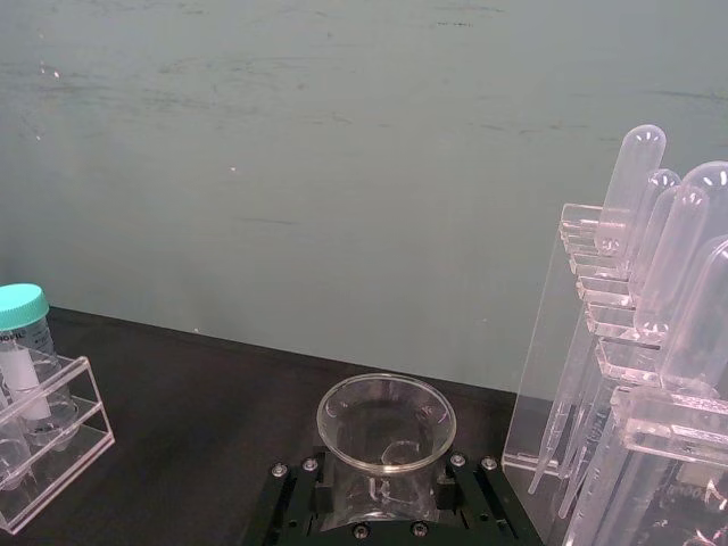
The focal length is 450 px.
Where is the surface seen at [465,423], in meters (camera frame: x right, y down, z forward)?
(0.079, 0.114, 0.339)

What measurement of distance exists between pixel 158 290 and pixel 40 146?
0.342 m

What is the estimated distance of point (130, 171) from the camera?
2.646 feet

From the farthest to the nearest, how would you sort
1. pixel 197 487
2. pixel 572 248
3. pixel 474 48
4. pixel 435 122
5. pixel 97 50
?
pixel 97 50
pixel 435 122
pixel 474 48
pixel 197 487
pixel 572 248

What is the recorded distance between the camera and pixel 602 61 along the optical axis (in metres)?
0.542

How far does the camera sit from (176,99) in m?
0.720

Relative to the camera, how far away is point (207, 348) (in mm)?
418

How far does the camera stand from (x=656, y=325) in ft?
0.448

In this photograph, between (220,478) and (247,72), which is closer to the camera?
(220,478)

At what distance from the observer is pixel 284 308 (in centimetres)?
86.8

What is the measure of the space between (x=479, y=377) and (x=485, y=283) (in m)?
0.210

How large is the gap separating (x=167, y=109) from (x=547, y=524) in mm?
762

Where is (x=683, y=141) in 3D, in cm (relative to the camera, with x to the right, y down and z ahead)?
(40.3, -16.7, 55.7)

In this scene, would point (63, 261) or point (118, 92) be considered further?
point (63, 261)

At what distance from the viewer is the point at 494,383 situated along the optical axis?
2.765 feet

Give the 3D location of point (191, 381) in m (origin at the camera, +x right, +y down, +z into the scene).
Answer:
(-0.145, 0.091, 0.379)

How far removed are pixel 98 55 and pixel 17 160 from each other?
308 mm

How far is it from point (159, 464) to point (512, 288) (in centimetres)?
58.0

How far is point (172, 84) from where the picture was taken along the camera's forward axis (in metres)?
0.711

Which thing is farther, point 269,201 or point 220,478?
point 269,201

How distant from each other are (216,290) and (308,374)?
1.826 ft

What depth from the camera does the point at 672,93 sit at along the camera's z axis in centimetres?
53.7

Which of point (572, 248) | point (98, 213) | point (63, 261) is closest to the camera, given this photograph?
point (572, 248)
